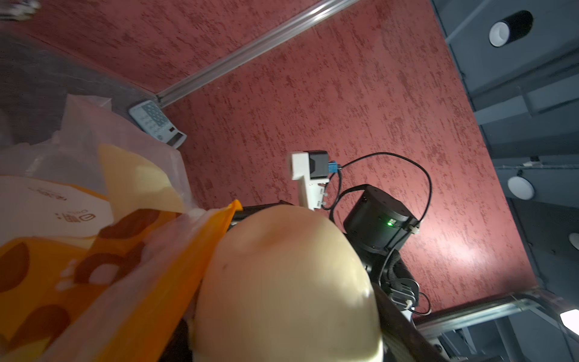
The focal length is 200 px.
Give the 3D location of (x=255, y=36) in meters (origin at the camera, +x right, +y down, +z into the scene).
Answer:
(-0.103, -0.441, 0.667)

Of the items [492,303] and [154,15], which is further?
[492,303]

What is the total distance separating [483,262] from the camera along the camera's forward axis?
651 millimetres

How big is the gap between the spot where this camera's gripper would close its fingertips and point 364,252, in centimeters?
20.8

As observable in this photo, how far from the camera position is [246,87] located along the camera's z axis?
727 millimetres

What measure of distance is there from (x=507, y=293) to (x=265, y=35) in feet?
3.63

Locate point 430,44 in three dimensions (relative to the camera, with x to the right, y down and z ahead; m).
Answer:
(0.452, -0.399, 0.639)

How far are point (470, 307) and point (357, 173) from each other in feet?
1.75

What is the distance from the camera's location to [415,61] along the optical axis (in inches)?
25.50

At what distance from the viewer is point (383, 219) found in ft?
0.82

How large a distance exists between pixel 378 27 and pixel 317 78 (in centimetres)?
24.1

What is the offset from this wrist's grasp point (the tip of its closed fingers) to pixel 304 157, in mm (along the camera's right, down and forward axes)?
(20, -75, 142)

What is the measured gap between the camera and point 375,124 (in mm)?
674

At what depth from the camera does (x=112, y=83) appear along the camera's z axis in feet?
1.79

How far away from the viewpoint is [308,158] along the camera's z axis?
240mm

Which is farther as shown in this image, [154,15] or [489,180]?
[489,180]

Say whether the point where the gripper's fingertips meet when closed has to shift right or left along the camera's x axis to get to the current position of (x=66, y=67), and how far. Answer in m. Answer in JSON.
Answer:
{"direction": "left", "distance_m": 0.479}

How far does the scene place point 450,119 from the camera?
0.64m

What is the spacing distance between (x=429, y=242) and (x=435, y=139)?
12.35 inches

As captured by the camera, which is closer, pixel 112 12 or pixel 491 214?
pixel 112 12

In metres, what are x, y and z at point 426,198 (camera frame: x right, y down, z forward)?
(0.455, 0.056, 0.664)

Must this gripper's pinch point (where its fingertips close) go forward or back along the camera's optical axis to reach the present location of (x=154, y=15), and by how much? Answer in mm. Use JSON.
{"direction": "forward", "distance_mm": 373}

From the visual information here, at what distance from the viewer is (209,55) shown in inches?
26.17

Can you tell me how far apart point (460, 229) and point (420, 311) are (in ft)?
0.95

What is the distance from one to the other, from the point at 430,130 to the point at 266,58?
592 mm
